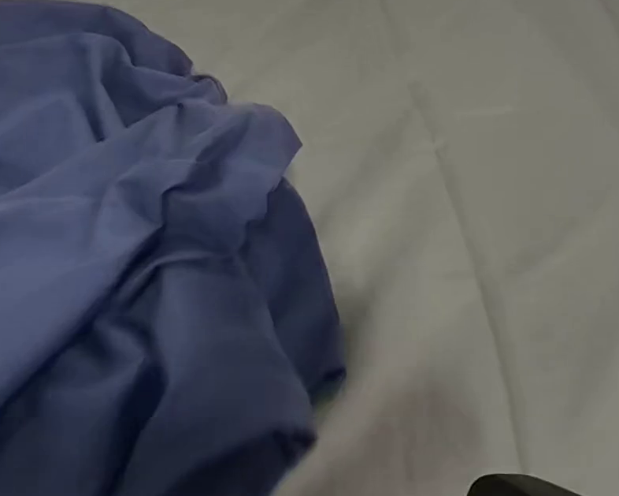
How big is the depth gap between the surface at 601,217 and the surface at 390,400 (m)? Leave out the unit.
0.065
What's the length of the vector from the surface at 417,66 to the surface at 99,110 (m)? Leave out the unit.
0.205
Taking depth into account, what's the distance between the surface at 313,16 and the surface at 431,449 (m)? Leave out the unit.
0.306
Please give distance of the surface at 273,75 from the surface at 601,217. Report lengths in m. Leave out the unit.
0.210
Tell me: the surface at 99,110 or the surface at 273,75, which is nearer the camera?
surface at 99,110
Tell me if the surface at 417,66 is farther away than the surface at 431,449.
yes
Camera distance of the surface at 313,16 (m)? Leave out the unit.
0.321
